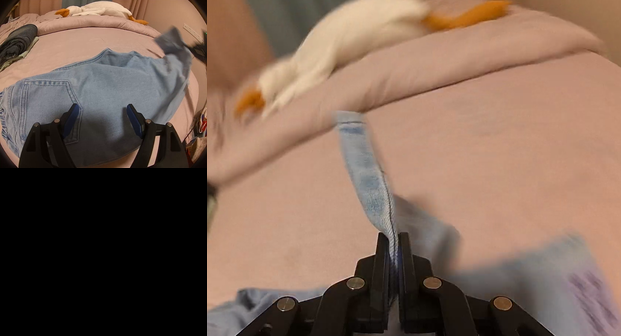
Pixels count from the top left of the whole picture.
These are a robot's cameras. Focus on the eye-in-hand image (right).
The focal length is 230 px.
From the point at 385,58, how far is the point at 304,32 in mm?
857

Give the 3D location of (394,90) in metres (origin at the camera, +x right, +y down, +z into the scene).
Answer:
(-0.034, -0.144, 0.408)

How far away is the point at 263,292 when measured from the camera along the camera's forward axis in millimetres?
200

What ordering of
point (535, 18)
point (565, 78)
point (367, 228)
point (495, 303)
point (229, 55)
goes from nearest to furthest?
point (495, 303) → point (367, 228) → point (565, 78) → point (535, 18) → point (229, 55)

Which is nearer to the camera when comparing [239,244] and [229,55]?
[239,244]

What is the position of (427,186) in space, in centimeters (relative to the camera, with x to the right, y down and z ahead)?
(1.6, 2.1, 26.0)

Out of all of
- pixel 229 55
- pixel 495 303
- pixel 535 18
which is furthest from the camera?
pixel 229 55

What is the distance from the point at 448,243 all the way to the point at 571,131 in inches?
8.36

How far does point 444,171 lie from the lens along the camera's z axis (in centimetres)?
26.8

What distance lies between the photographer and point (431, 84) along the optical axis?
401 millimetres

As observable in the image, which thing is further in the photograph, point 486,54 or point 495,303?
point 486,54

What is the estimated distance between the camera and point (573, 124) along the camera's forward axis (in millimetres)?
249

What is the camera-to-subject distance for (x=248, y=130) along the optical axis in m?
0.452

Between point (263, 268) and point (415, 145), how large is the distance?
0.276 meters

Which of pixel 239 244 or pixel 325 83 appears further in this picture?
pixel 325 83

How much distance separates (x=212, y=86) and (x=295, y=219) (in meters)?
1.348

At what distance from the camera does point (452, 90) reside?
38.8 centimetres

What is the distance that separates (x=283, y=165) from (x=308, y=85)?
21.0 cm

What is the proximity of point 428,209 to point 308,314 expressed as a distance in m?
0.186

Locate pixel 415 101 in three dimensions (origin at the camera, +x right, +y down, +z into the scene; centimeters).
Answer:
(0.4, -11.8, 39.9)

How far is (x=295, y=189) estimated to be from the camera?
1.102 feet

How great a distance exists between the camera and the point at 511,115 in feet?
0.985

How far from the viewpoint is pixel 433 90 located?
16.11 inches
